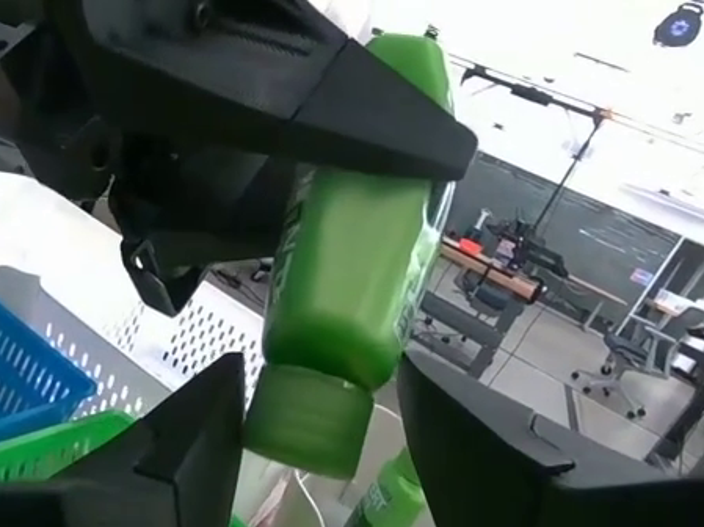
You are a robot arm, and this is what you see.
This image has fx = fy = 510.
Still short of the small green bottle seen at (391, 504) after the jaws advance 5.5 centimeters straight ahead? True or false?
true

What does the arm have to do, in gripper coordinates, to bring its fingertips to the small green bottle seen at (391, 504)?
right by 5.1 centimeters; down by 16.0 centimeters; forward by 12.5 centimeters

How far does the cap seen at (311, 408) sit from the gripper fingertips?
1.6 centimeters

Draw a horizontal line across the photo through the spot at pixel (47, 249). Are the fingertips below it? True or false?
true

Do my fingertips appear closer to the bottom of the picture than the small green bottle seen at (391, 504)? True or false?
false

